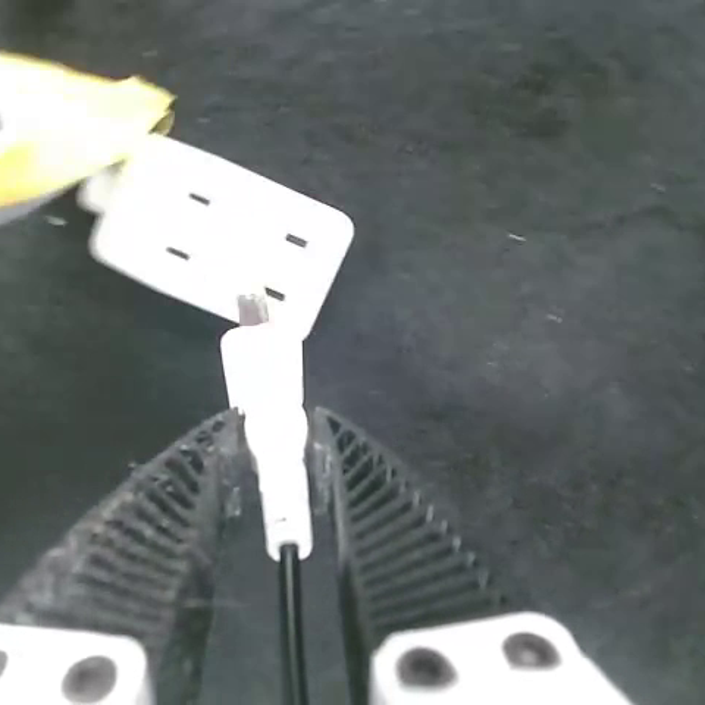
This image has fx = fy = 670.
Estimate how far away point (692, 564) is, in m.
0.18
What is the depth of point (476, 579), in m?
0.09
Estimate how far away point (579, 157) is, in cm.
15.4
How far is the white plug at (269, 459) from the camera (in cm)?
12.5
